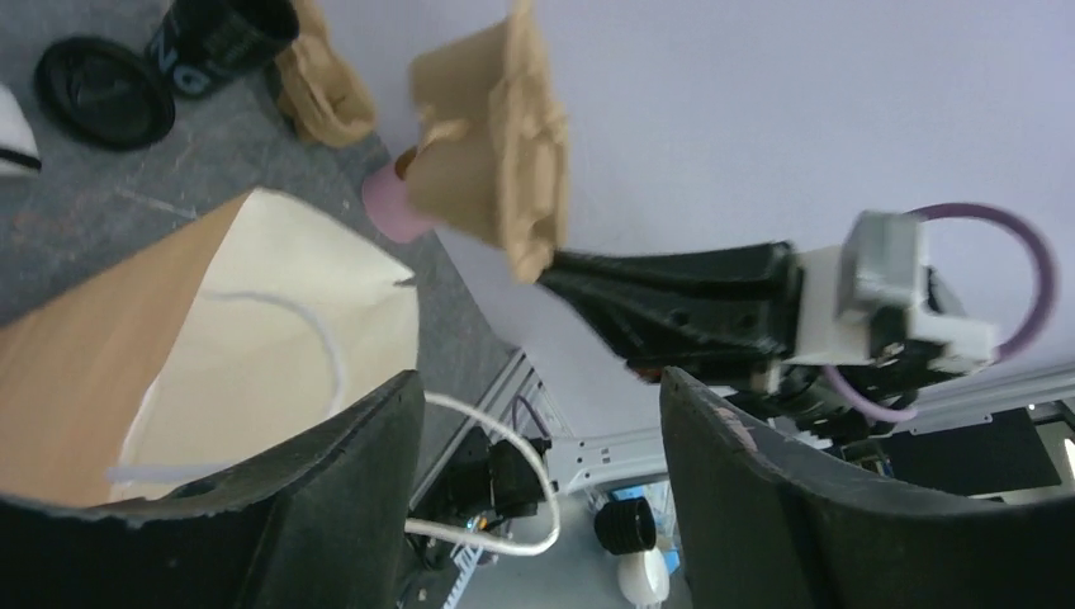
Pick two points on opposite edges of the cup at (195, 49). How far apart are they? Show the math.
Actual size ≈ 13.5 cm
Edge pixels: (146, 49), (284, 49)
Size in the image = 284 - 146 = 138 px
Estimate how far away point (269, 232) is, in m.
0.273
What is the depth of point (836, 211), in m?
0.717
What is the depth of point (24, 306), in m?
0.389
